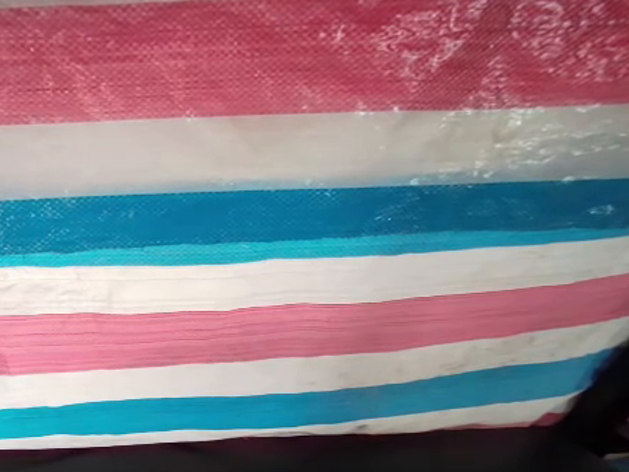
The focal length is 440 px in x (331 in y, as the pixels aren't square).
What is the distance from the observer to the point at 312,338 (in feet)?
1.378

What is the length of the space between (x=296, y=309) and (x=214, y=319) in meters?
0.072

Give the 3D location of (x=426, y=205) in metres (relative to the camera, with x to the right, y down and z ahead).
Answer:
(0.071, -0.024, 0.383)

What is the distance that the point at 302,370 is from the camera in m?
0.425

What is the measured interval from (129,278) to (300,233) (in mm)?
133

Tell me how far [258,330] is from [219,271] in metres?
0.088

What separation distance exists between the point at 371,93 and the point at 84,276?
240 mm

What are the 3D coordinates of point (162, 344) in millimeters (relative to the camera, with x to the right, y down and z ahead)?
(-117, 116, 353)

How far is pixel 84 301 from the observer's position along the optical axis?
0.314m

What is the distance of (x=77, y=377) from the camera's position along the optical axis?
1.071 ft

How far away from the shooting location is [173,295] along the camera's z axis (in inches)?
13.35

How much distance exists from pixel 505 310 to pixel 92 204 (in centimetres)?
40.3

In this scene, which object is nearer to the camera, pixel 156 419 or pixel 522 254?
pixel 156 419

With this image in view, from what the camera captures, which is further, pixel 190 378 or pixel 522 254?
pixel 522 254

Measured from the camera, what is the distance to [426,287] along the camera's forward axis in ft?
1.450

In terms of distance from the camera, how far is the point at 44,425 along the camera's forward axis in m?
0.346

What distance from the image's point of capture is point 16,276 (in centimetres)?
29.4

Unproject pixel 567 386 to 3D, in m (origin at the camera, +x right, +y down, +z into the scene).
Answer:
(0.287, 0.242, 0.645)

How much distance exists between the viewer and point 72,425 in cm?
36.0

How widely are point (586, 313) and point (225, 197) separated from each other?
16.87 inches
